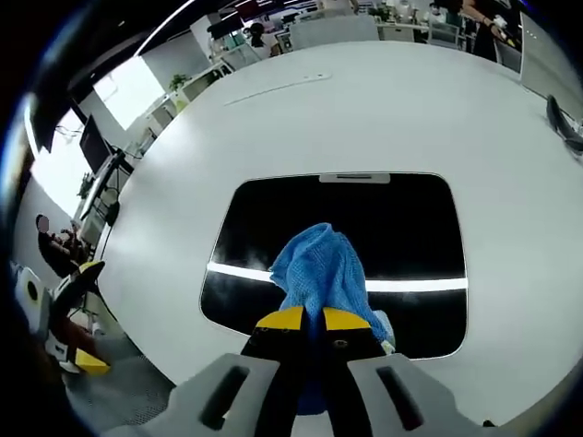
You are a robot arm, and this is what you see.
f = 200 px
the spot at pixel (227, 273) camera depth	6.9 inches
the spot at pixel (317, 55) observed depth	21.6 inches
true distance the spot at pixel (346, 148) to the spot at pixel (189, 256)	9.1 inches
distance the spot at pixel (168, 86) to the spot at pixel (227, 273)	213.6 inches
